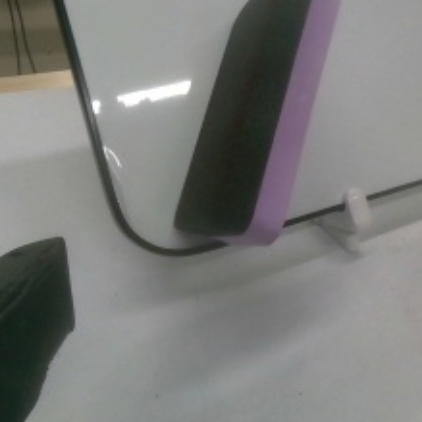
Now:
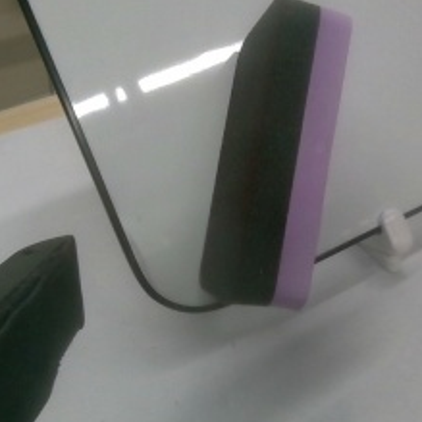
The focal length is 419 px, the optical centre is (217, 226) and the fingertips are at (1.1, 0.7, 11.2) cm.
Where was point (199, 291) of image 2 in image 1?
[173, 234]
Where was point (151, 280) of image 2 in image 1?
[127, 216]
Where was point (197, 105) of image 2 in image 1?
[190, 66]
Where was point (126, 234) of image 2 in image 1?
[108, 167]
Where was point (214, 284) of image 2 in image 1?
[191, 219]
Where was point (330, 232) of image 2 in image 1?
[299, 200]
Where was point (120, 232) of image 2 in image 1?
[103, 167]
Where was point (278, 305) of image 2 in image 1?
[251, 236]
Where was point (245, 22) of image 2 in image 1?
[241, 3]
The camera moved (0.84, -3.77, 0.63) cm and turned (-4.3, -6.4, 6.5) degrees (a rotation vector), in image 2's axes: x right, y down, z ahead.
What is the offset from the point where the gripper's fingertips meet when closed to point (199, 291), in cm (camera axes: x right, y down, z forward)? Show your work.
Match in image 1: (173, 234)
Lens distortion: small
Without the rotation = (173, 234) rotated by (4.3, 6.4, -6.5) degrees = (219, 205)
Parallax in y = 205 - 291 = -86 px
Pixels from centre = 205 - 226 = -21 px
Depth = (focal length * move down - pixels from centre * move ahead) / parallax = (419 * (-3.77) - (-21) * 0.63) / (-86) = (-1579.63 - (-13.23)) / (-86) = -1566.4 / (-86) = 18.2 cm
Right of the camera = (x - centre x) * depth / focal length = (199 - 217) * 18.2 / 419 = -0.8 cm
Down from the camera = (y - centre y) * depth / focal length = (291 - 226) * 18.2 / 419 = 2.8 cm
From the fingertips = (right, down, depth) - fingertips = (-0.8, 2.8, 18.2) - (1.1, 0.7, 11.2) = (-1.9, 2.1, 7.0) cm
If I closed now, would that point be between the fingertips? no
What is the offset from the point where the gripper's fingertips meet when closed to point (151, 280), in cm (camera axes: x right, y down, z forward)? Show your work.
Match in image 1: (127, 216)
Lens distortion: small
Without the rotation = (127, 216) rotated by (4.3, 6.4, -6.5) degrees = (172, 192)
Parallax in y = 192 - 280 = -88 px
Pixels from centre = 192 - 226 = -34 px
Depth = (focal length * move down - pixels from centre * move ahead) / parallax = (419 * (-3.77) - (-34) * 0.63) / (-88) = (-1579.63 - (-21.42)) / (-88) = -1558.21 / (-88) = 17.7 cm
Right of the camera = (x - centre x) * depth / focal length = (151 - 217) * 17.7 / 419 = -2.8 cm
Down from the camera = (y - centre y) * depth / focal length = (280 - 226) * 17.7 / 419 = 2.3 cm
From the fingertips = (right, down, depth) - fingertips = (-2.8, 2.3, 17.7) - (1.1, 0.7, 11.2) = (-3.9, 1.6, 6.5) cm
If I closed now, would that point be between the fingertips? no
